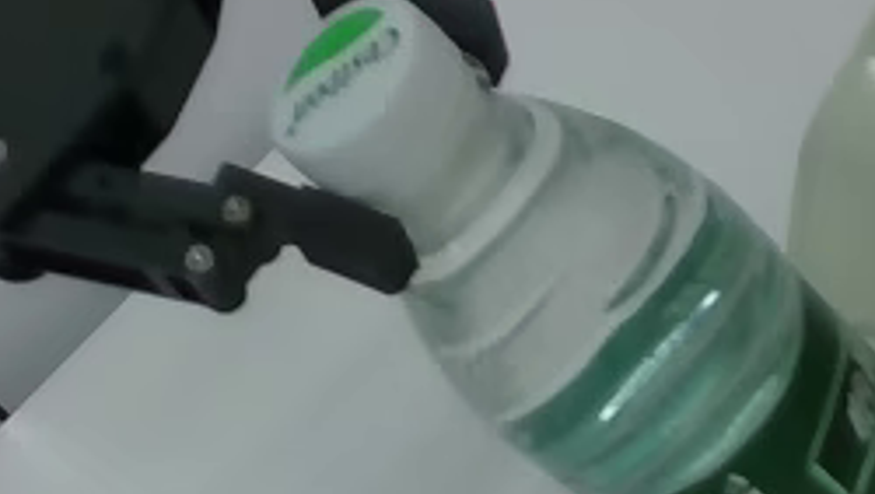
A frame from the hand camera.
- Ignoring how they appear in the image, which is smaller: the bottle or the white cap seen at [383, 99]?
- the white cap
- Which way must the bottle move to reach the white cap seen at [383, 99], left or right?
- left
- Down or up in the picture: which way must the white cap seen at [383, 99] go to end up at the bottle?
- down
